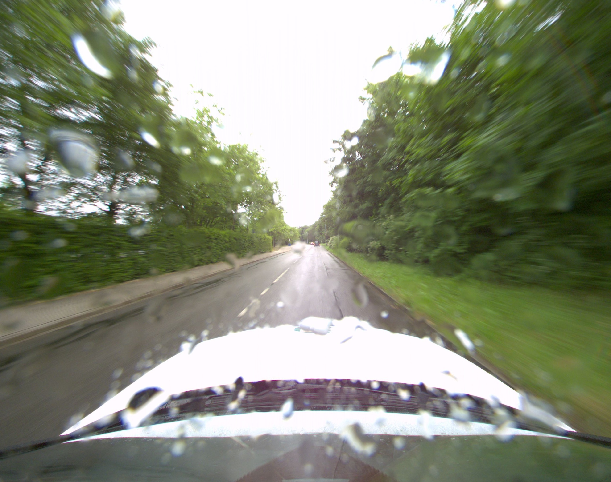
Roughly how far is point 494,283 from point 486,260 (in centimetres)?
55

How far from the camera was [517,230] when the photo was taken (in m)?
5.98

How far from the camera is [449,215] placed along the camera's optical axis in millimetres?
6421

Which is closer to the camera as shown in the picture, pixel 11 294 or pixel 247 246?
pixel 11 294

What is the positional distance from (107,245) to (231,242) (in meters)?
10.9

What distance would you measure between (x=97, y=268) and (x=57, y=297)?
55.6 inches

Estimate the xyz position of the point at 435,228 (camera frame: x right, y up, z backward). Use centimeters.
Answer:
(421, 37, -761)

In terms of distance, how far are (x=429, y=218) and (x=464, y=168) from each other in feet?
5.97

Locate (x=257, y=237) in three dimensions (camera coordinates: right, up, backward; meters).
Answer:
(-6.46, 0.21, -28.09)

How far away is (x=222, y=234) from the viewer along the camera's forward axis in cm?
1756

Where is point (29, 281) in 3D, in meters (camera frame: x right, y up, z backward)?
(-7.13, -1.06, -5.81)

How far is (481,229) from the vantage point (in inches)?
267

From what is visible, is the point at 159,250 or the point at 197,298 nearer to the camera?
the point at 197,298

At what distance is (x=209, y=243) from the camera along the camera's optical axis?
1552cm

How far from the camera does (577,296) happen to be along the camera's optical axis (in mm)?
3900

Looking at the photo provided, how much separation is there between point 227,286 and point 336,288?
388cm

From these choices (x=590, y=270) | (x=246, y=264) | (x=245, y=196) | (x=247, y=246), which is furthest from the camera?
(x=247, y=246)

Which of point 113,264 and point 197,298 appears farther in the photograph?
point 113,264

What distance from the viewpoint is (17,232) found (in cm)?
569

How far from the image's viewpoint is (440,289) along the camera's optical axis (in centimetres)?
525

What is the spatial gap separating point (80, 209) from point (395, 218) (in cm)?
1574

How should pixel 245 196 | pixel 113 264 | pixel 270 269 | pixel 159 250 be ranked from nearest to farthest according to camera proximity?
1. pixel 113 264
2. pixel 159 250
3. pixel 270 269
4. pixel 245 196

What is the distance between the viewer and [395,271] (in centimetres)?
835
